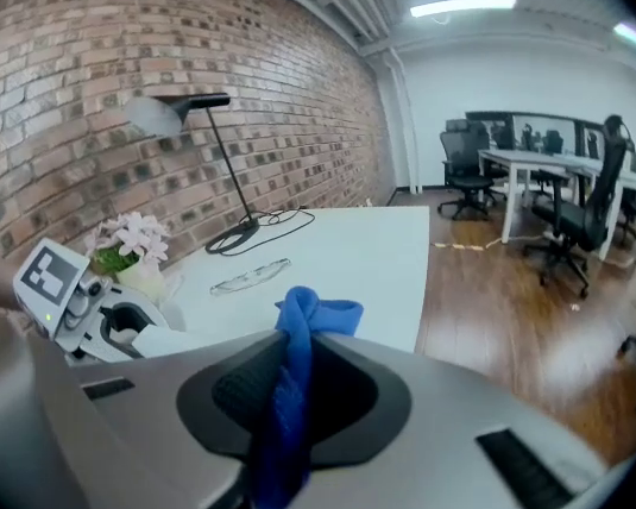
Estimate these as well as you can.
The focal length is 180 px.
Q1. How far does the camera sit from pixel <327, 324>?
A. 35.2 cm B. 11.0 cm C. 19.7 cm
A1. B

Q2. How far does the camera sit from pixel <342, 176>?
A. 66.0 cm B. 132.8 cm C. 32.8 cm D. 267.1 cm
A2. B

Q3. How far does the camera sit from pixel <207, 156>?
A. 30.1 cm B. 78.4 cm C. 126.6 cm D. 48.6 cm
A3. D

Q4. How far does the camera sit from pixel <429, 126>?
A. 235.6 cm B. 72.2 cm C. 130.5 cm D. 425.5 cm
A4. A

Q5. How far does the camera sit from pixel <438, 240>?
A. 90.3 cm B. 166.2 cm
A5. B

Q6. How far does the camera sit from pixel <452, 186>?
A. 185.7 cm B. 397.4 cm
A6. A

